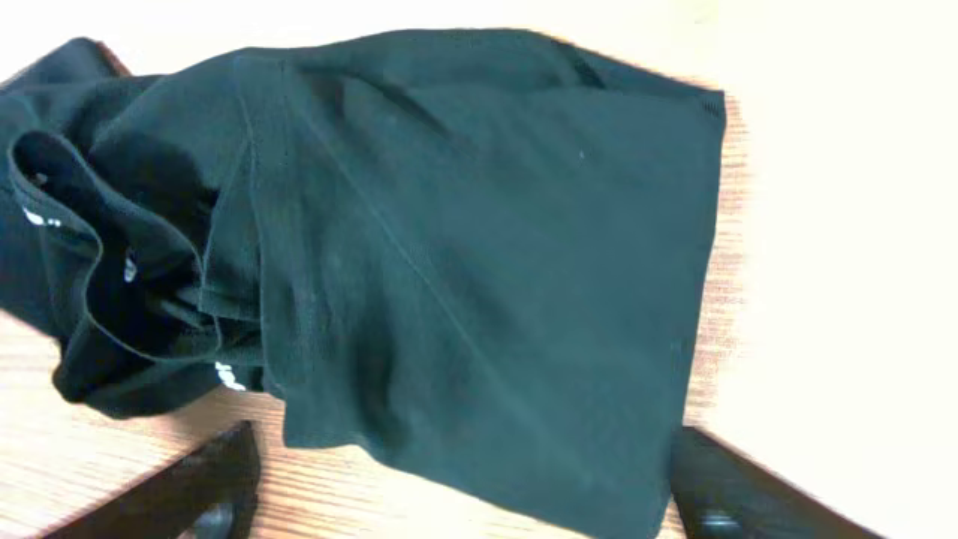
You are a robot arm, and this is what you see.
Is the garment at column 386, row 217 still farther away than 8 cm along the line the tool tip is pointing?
Yes.

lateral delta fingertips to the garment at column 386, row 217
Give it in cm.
Left by 3.8 cm.

